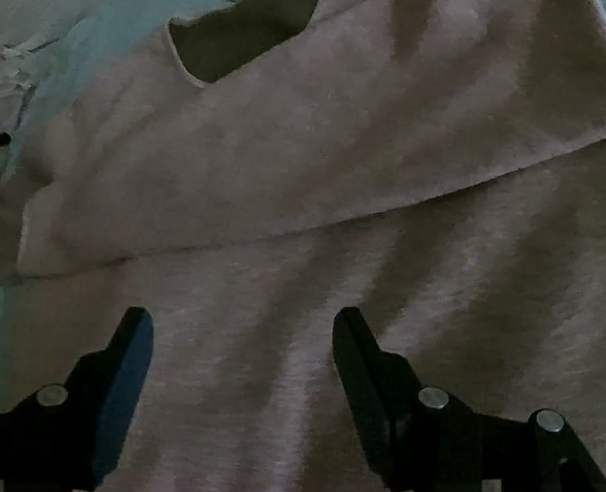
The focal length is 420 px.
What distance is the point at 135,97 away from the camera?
1.092 ft

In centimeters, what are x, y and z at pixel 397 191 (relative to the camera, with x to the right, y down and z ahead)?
(4.3, -2.4, 18.5)

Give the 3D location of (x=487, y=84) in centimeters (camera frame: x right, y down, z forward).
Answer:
(9.4, -7.7, 18.3)

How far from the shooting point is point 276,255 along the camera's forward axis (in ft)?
0.686

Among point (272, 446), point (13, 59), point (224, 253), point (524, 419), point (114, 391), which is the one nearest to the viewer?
point (114, 391)

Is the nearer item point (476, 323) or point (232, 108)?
point (476, 323)

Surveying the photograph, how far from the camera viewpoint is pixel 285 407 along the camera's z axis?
0.174m

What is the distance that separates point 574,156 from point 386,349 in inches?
4.41

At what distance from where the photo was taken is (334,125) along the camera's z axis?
224 millimetres

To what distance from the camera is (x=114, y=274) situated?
26.0 centimetres

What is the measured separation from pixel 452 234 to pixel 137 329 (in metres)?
0.126

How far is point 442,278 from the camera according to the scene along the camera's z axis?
0.531 ft

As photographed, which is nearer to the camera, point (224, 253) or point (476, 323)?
point (476, 323)

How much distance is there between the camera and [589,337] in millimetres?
118

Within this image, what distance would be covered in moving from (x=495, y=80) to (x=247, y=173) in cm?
14.4

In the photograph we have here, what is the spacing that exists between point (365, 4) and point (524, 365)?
23.2 centimetres

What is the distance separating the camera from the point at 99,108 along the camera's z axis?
352 mm

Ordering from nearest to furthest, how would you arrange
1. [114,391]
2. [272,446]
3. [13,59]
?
[114,391], [272,446], [13,59]

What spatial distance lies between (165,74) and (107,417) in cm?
32.0

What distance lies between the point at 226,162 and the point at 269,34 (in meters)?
0.114

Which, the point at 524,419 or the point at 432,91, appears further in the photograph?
the point at 432,91

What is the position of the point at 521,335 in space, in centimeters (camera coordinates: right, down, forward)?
(7.9, 3.3, 13.4)

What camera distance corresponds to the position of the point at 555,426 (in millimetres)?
73
